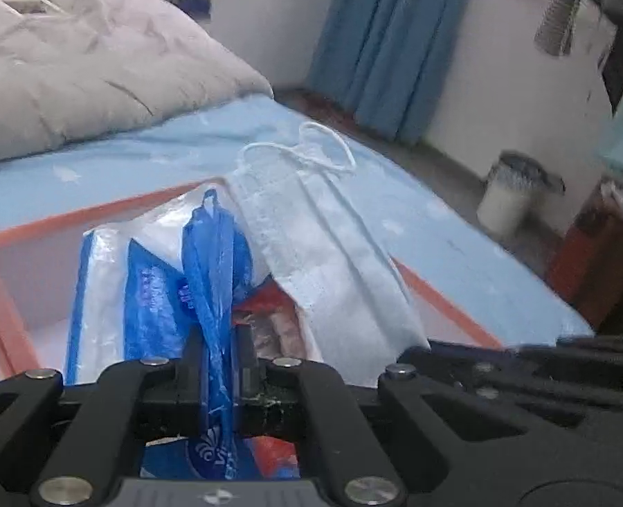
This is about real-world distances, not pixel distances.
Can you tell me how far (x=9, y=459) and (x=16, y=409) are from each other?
0.01m

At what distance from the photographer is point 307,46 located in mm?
2347

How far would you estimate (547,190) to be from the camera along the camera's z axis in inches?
81.60

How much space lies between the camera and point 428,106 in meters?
2.29

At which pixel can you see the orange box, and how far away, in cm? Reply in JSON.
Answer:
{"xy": [28, 232], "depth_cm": 36.0}

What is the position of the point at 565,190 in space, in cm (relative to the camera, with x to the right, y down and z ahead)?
(110.0, -24.7, 203.0)

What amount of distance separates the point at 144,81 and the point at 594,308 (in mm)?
1498

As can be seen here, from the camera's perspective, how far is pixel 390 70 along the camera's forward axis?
222.2 cm

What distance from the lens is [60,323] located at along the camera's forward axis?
0.44 metres

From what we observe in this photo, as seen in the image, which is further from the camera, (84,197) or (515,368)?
(84,197)

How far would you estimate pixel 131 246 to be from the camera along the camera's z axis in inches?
6.45

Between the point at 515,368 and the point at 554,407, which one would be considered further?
the point at 515,368

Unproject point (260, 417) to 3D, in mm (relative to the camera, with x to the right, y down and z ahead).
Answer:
(-10, 33, 102)

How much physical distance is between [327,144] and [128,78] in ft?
1.17

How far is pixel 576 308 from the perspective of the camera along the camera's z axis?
1.57 meters

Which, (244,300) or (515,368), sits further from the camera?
(515,368)

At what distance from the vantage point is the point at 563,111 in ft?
6.39

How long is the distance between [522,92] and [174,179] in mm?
1849
